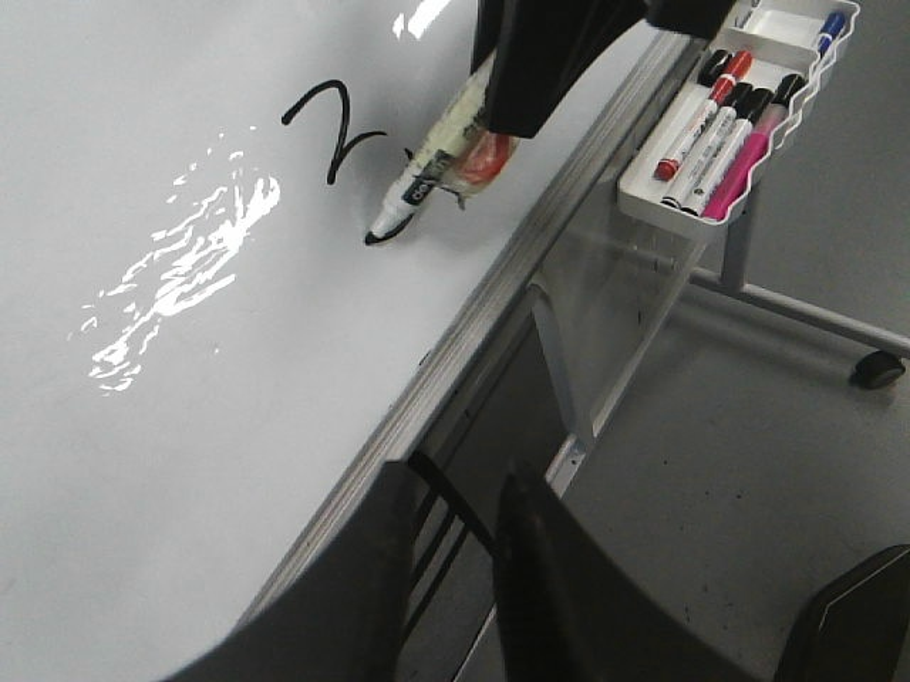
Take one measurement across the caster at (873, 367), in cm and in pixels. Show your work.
Actual span ≈ 5.0 cm
Edges: (868, 356), (883, 386)
Span in the image = √((883 − 868)² + (386 − 356)²) = 34 px
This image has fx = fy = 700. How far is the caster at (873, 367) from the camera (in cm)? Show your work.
Depth = focal length × actual span / span in the image = 700 × 5.0 / 34 = 102.9 cm
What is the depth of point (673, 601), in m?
1.007
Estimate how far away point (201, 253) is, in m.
0.272
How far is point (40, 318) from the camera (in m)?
0.245
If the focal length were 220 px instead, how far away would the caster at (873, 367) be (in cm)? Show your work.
Depth = focal length × actual span / span in the image = 220 × 5.0 / 34 = 32.4 cm
